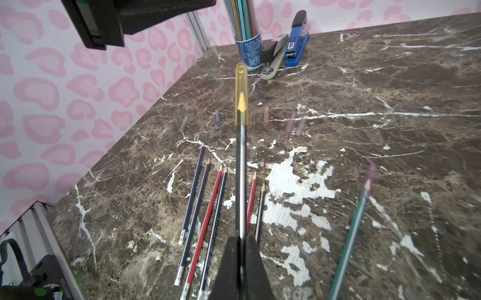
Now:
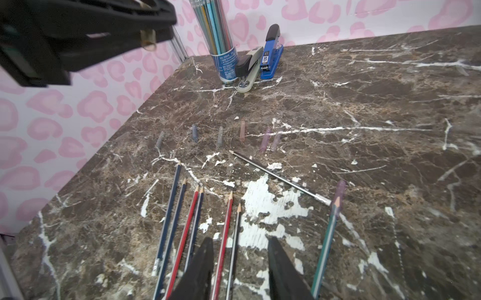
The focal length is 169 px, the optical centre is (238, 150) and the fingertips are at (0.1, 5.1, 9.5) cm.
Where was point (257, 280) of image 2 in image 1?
[282, 254]
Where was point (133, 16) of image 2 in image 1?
out of view
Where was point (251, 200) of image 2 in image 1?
[275, 181]
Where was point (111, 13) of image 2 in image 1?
out of view
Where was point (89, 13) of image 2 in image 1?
out of view
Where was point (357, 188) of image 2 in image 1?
[389, 173]
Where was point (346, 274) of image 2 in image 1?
[375, 255]
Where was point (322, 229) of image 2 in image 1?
[350, 210]
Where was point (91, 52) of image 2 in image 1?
[144, 13]
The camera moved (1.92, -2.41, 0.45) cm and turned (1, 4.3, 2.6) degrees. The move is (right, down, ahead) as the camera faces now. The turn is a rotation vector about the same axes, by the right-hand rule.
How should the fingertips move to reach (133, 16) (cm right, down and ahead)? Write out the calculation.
Same point in image 1: out of view, so can't triangulate
Estimated depth ≈ 10.7 cm
Right of the camera ≈ -6.7 cm
Down from the camera ≈ -8.0 cm
From the fingertips = (right, down, depth) - fingertips = (-6.7, -8.0, 10.7) - (0.1, 5.1, 9.5) = (-6.8, -13.1, 1.2) cm
Between the fingers? no
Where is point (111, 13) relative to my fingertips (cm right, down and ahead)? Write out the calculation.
Same point in image 1: out of view, so can't triangulate
Estimated depth ≈ 9.7 cm
Right of the camera ≈ -7.3 cm
Down from the camera ≈ -7.4 cm
From the fingertips = (right, down, depth) - fingertips = (-7.3, -7.4, 9.7) - (0.1, 5.1, 9.5) = (-7.4, -12.5, 0.2) cm
Between the fingers? no
